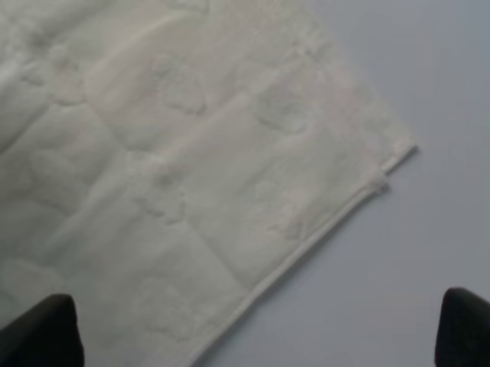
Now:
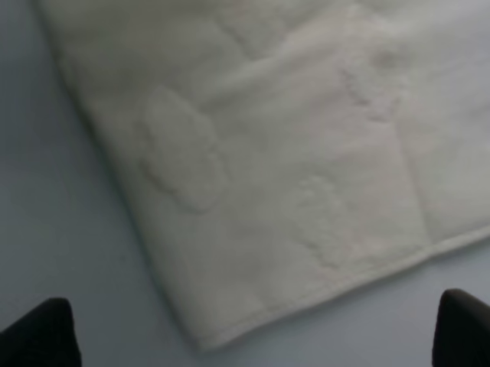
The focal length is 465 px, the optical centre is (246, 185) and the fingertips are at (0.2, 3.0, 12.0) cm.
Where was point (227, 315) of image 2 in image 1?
out of view
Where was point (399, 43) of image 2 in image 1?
[168, 166]
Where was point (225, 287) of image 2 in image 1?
out of view
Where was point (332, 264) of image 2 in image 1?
[184, 337]
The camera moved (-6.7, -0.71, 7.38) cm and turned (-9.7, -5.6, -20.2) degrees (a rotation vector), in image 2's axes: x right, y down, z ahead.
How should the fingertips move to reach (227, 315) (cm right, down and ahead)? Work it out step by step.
Same point in image 1: out of view, so can't triangulate
Estimated depth ~ 20.0 cm
Right of the camera = (x - centre x) * depth / focal length = (227 - 246) * 20.0 / 465 = -0.8 cm
Down from the camera = (y - centre y) * depth / focal length = (315 - 185) * 20.0 / 465 = 5.6 cm
From the fingertips = (right, down, depth) - fingertips = (-0.8, 5.6, 20.0) - (0.2, 3.0, 12.0) = (-1.0, 2.6, 8.0) cm
Is that point where the fingertips would close? no
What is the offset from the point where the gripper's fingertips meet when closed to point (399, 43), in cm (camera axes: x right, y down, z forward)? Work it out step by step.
Same point in image 1: (168, 166)
Lens distortion: small
With the camera's turn undone = (168, 166) rotated by (9.7, 5.6, 20.2) degrees = (237, 70)
Disparity in x = 237 - 399 = -162 px
Pixels from centre = 237 - 246 = -9 px
Depth = (focal length * move right - pixels from centre * move ahead) / disparity = (465 * (-6.7) - (-9) * 7.38) / (-162) = (-3115.5 - (-66.42)) / (-162) = -3049.08 / (-162) = 18.8 cm
Right of the camera = (x - centre x) * depth / focal length = (399 - 246) * 18.8 / 465 = 6.2 cm
Down from the camera = (y - centre y) * depth / focal length = (43 - 185) * 18.8 / 465 = -5.7 cm
From the fingertips = (right, down, depth) - fingertips = (6.2, -5.7, 18.8) - (0.2, 3.0, 12.0) = (6.0, -8.7, 6.8) cm
Is that point where the fingertips would close? no
